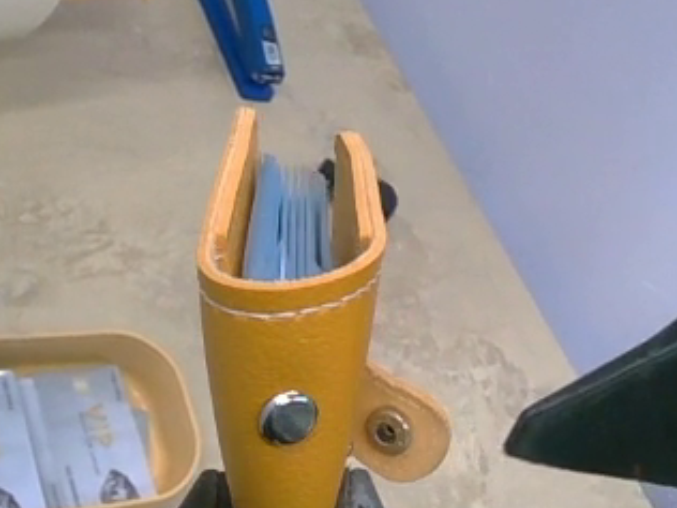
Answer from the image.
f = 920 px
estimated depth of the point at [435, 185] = 0.857 meters.
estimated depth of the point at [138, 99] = 0.694 meters.
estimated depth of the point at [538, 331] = 0.834 meters.
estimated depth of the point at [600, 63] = 0.808 meters.
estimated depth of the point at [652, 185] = 0.784 meters.
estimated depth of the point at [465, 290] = 0.801 meters.
